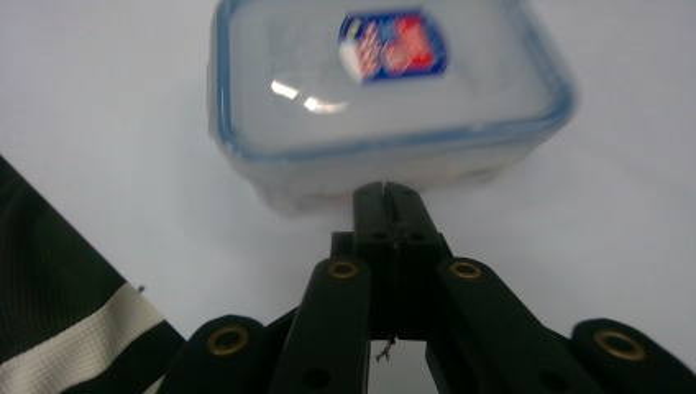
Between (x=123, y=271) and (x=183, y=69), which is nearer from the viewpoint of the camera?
(x=123, y=271)

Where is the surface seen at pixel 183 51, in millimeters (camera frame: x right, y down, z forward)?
(-90, -81, 195)

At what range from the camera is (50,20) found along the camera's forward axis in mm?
204

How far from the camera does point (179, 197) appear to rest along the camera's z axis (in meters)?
0.16

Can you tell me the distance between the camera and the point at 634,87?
0.607 feet

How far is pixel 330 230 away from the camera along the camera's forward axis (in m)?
0.15

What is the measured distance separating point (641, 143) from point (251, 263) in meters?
0.19

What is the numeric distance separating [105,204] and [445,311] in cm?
15.5

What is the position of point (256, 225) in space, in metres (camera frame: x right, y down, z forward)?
(-0.039, 0.012, 0.154)

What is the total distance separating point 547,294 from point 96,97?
23.0cm

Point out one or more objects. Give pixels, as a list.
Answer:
- container (386, 91)

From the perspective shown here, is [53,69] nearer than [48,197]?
No

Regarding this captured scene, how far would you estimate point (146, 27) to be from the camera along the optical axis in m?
0.20

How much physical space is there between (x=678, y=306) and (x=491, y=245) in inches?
2.88

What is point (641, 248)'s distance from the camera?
0.15m

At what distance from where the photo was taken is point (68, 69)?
0.620 feet

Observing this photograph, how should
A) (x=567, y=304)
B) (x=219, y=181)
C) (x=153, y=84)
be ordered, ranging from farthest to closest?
(x=153, y=84)
(x=219, y=181)
(x=567, y=304)

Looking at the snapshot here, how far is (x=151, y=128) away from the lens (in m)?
0.17
